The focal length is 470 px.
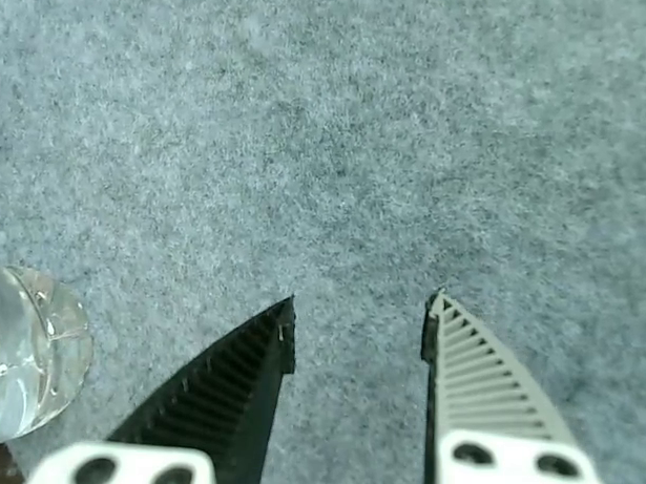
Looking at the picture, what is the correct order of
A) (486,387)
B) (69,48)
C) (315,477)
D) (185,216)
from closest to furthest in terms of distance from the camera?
1. (486,387)
2. (315,477)
3. (185,216)
4. (69,48)

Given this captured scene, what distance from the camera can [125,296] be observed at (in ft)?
0.588

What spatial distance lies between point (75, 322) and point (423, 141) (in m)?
0.141

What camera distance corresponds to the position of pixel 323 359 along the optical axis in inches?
6.04

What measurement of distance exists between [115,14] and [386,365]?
6.82 inches

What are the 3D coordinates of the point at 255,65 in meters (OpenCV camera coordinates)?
(-0.024, -0.063, 0.171)

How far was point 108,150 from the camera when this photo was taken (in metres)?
0.188

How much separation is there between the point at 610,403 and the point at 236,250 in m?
0.121

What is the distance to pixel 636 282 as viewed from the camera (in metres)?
0.129

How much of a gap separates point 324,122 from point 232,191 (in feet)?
0.133

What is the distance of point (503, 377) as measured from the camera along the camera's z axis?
95mm

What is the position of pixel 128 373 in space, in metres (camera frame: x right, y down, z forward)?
(-0.072, 0.048, 0.176)

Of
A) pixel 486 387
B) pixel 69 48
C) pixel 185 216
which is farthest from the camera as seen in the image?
pixel 69 48

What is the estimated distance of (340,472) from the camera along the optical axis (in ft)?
0.488

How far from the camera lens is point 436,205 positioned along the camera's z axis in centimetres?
14.7

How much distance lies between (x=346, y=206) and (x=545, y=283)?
0.063 metres

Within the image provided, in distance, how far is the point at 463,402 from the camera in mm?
89

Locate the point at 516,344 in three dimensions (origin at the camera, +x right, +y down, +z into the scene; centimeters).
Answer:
(5.5, 2.9, 13.7)

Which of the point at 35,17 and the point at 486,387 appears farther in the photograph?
the point at 35,17

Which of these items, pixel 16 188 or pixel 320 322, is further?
pixel 16 188

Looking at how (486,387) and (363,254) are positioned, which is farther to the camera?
(363,254)

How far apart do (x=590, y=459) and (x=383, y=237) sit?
0.083 m

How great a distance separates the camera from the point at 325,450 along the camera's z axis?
151mm
